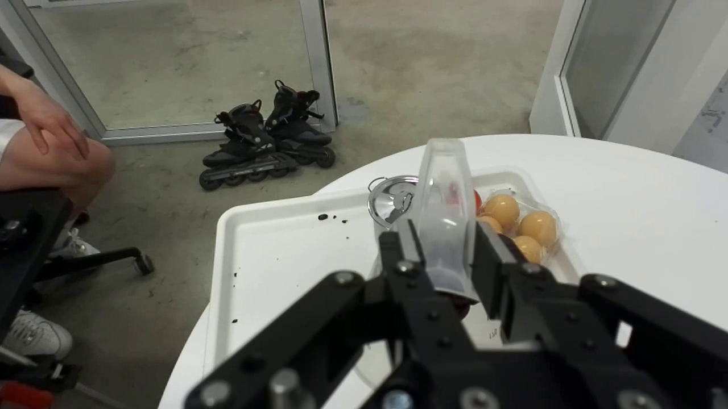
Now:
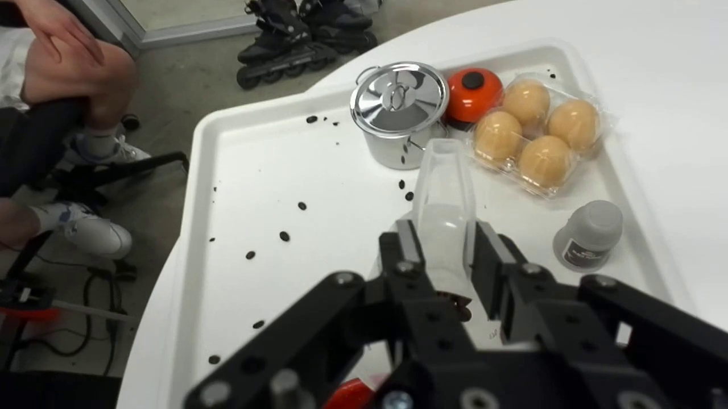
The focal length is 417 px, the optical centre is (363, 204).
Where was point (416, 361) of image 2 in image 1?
on the gripper
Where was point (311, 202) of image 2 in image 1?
hidden
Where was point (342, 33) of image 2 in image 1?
[304, 147]
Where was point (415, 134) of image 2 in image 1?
hidden
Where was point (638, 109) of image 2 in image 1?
[578, 221]
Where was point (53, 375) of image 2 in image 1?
out of view
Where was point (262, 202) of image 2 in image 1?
[281, 286]
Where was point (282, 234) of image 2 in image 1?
hidden
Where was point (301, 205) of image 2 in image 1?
hidden
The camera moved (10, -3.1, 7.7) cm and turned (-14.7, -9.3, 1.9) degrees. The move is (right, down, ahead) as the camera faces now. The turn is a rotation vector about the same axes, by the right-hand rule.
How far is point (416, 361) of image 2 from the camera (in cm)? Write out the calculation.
Match in image 1: it moves with the camera, so can't triangulate
Depth ≈ 8.8 cm
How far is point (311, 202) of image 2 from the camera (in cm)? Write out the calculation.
Match in image 1: hidden, so can't triangulate
Depth ≈ 45.7 cm
